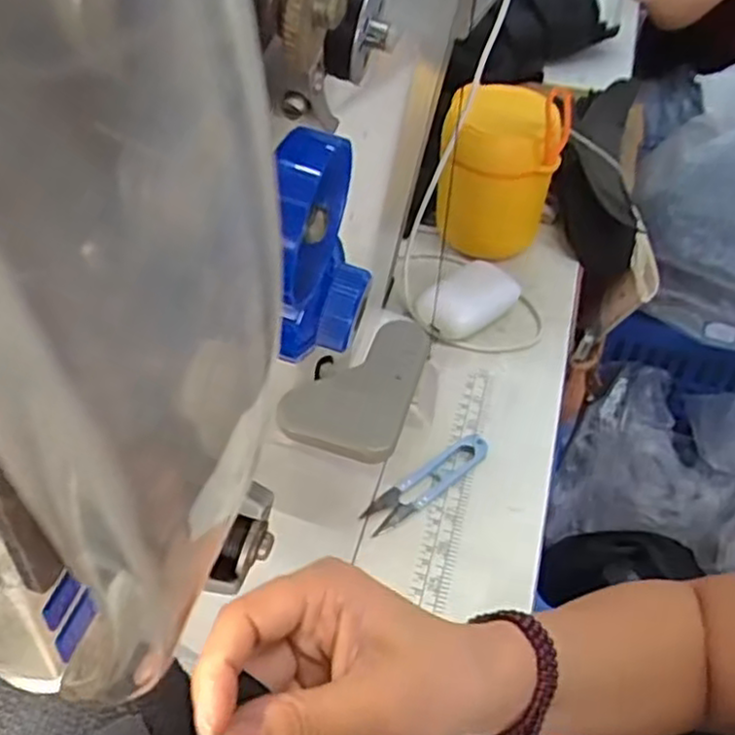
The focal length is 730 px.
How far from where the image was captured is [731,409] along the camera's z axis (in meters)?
0.78

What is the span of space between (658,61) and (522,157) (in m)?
0.64

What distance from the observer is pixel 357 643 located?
0.828ft

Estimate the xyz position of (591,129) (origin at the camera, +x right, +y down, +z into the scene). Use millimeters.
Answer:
(213, -226, 688)

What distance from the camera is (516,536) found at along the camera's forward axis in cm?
47.1

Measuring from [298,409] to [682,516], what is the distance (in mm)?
567

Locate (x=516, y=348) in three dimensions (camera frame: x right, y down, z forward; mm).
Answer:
(119, -15, 578)

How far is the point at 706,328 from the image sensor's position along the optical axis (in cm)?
80.1

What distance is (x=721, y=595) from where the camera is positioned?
1.264 ft

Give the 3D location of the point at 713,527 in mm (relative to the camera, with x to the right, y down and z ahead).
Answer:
(366, 169, 771)

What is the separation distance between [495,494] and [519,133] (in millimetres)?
274

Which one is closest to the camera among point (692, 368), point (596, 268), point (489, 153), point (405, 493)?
point (405, 493)

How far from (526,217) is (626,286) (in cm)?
11.2

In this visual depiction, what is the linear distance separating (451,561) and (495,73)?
421mm

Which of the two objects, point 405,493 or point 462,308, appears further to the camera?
point 462,308

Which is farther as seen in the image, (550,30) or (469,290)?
(550,30)

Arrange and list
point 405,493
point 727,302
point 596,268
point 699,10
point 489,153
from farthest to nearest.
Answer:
point 699,10 > point 727,302 > point 596,268 > point 489,153 > point 405,493

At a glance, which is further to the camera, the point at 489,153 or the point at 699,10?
the point at 699,10

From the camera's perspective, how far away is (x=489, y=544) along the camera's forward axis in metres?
0.47

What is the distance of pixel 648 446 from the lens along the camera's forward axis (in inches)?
30.30

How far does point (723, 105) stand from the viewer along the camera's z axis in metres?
0.70

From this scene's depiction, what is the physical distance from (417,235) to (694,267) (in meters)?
0.29

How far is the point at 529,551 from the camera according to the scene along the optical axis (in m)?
0.46
